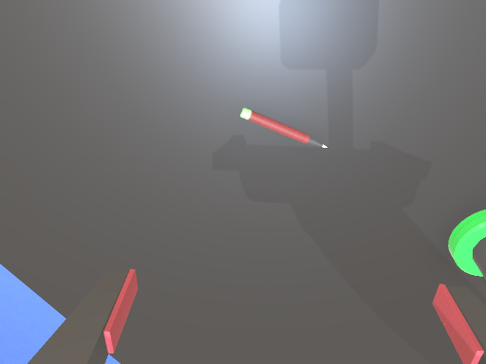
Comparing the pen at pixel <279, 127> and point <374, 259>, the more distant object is point <374, 259>.
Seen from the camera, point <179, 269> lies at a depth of 50 cm.
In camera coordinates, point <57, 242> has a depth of 48 cm.
